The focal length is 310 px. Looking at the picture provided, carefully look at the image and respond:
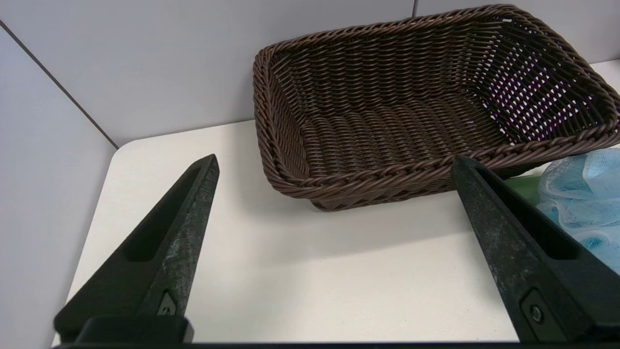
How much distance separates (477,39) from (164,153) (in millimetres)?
406

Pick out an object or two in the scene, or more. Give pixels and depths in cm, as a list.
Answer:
- dark brown wicker basket (387, 126): 37.9 cm

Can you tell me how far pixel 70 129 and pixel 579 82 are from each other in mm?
524

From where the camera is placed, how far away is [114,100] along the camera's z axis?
1.242ft

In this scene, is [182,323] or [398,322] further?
[398,322]

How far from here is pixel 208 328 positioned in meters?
0.278

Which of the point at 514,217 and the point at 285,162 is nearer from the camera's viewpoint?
the point at 514,217

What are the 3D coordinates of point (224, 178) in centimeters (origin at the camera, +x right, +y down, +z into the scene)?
(-9.9, 0.7, 37.3)

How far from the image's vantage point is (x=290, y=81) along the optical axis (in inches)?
13.98

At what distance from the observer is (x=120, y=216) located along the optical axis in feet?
1.174

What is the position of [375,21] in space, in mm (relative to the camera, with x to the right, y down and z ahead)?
(75, -164, 339)

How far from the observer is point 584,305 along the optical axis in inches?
2.43

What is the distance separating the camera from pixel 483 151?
235mm

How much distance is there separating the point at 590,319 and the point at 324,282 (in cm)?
24.4

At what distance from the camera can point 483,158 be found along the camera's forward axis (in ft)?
0.779

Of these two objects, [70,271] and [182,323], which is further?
[70,271]

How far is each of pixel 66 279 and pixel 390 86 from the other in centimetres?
41.5

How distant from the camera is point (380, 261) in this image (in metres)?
0.295
